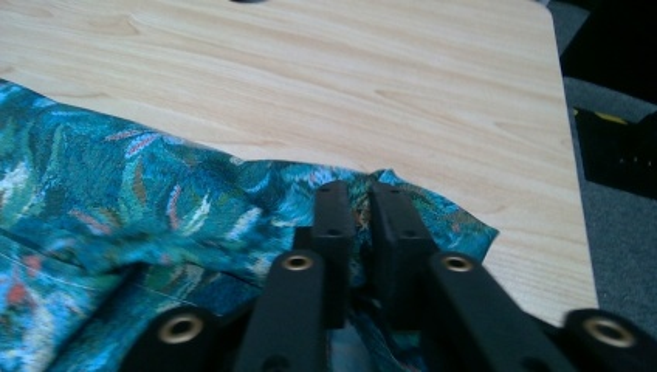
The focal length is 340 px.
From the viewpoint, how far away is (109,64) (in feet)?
0.701

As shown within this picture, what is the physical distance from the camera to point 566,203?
0.174m

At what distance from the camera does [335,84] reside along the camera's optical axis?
215 millimetres

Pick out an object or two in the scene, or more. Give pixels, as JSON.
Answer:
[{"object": "shirt", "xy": [116, 192]}]

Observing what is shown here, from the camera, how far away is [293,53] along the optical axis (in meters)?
0.231

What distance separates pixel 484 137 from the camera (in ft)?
0.645

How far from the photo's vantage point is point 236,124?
191 mm

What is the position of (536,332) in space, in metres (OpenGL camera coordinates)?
(0.032, -0.022, -0.051)

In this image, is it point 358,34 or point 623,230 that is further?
point 623,230

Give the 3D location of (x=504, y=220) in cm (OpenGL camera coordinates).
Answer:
(8.8, -1.7, -16.6)

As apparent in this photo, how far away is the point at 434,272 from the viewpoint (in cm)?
6.8

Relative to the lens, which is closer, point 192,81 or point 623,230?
point 192,81

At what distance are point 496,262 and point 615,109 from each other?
142.1cm

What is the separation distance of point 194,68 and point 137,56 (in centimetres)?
4.1

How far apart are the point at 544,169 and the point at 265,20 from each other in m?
0.213

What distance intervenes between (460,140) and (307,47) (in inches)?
4.83

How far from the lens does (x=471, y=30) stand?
0.260 meters

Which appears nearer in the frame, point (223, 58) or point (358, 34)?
point (223, 58)
